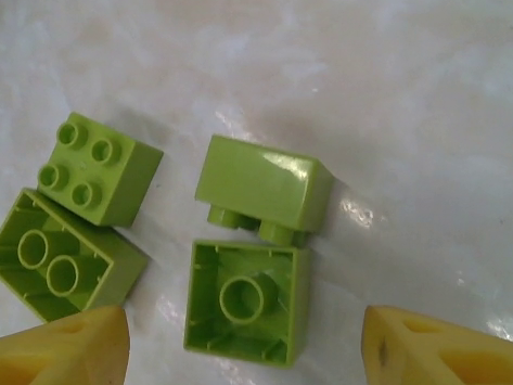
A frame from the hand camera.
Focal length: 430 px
If the green toy block at (65, 265) slides left in the image, does the sideways gap between it and the lime green lego at (268, 191) get smaller?
no
Using pixel coordinates with the origin at the top-left corner, does the lime green lego at (268, 191) have a larger x value than the green toy block at (65, 265)?
yes
Suppose the gripper picks items starting from the bottom of the frame and working up. Which of the lime green lego at (268, 191) or the green toy block at (65, 265) does it pick first?
the green toy block
